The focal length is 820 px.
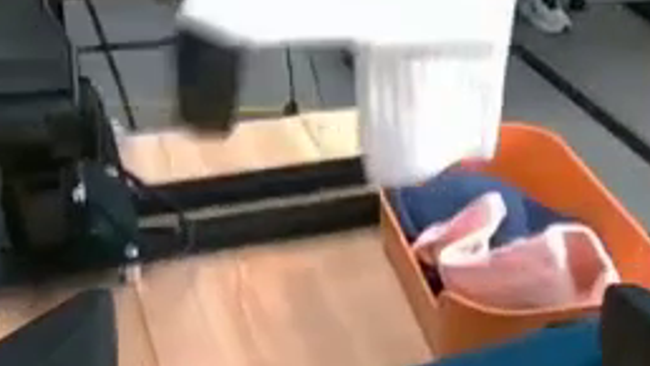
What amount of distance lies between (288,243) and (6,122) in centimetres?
23.3

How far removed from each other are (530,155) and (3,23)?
0.385 m

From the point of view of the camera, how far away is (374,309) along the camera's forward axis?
1.883ft

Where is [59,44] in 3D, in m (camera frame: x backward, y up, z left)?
(-0.503, 0.087, 0.166)

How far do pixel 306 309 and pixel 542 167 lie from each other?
0.207 metres

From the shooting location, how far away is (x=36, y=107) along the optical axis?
19.47 inches

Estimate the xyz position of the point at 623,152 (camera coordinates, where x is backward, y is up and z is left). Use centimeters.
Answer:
(-259.7, 9.6, -93.5)

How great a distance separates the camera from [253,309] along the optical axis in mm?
565

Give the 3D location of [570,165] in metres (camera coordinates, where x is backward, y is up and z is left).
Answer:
(-0.599, 0.013, -0.177)

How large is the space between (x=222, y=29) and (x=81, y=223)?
14.38 inches

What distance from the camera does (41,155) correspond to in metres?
0.521

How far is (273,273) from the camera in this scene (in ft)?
1.973

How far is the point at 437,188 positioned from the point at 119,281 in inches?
9.35

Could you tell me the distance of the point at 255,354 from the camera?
0.531 metres

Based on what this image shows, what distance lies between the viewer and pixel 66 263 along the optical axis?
0.567 m

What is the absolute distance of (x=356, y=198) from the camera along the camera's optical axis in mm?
657

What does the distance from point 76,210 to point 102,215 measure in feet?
0.060

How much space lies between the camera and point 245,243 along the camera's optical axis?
2.045ft
